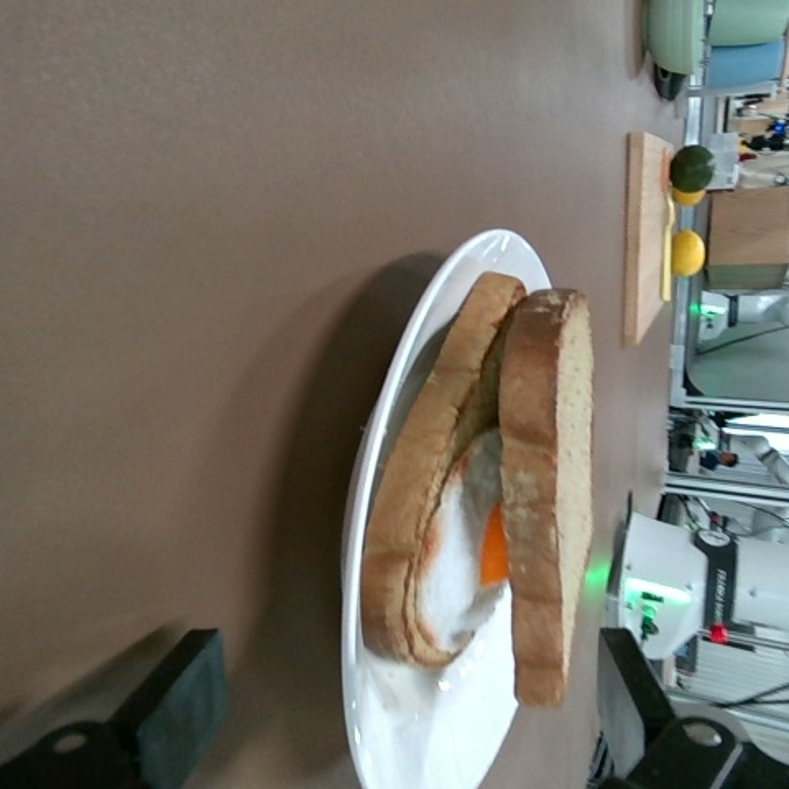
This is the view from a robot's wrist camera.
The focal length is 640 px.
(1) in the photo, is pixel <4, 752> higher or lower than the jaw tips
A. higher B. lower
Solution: B
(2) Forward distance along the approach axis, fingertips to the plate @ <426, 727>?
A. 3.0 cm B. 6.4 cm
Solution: B
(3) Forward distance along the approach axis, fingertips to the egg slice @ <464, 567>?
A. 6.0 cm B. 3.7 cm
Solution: A
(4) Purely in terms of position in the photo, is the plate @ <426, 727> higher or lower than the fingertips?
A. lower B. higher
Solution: A
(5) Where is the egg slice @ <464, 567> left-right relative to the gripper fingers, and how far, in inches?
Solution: Right by 0.6 in
